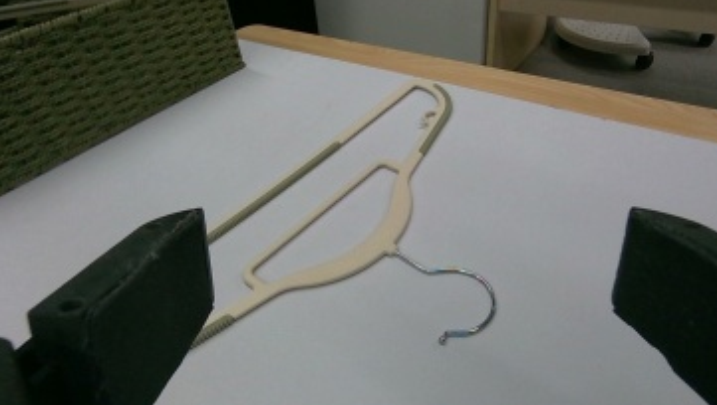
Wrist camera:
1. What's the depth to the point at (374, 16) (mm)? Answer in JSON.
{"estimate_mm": 1675}
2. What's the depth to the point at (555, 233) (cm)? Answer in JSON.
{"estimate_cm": 28.6}
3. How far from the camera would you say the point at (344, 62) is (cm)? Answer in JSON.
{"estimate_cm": 53.7}
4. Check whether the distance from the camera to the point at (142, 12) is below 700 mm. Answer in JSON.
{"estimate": true}
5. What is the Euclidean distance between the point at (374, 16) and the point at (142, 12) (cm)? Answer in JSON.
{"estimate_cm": 137.1}
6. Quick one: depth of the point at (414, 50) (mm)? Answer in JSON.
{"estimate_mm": 1663}
